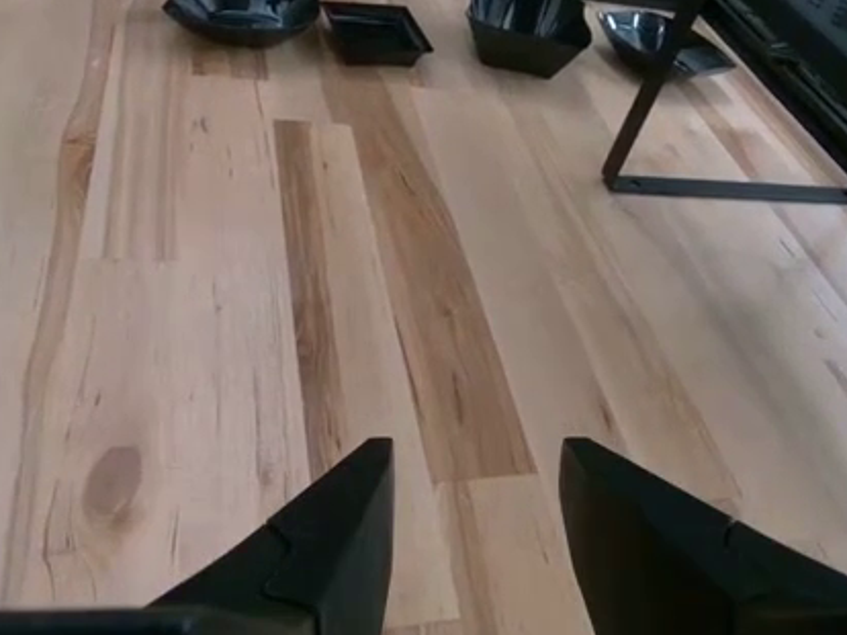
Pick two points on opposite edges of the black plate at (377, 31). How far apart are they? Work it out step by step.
True span ≈ 6.1 cm
Opposite edges: (333, 33), (425, 36)
Span in the image = √((425 - 333)² + (36 - 33)²) = 92 px
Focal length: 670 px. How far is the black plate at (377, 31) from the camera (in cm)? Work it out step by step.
Distance from the camera = focal length × true span / span in the image = 670 × 6.1 / 92 = 44.4 cm
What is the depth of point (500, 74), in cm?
46.3
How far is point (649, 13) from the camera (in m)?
0.539
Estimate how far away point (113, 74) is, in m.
0.369
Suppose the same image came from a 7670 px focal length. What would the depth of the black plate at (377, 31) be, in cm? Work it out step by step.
Distance from the camera = focal length × true span / span in the image = 7670 × 6.1 / 92 = 508.6 cm
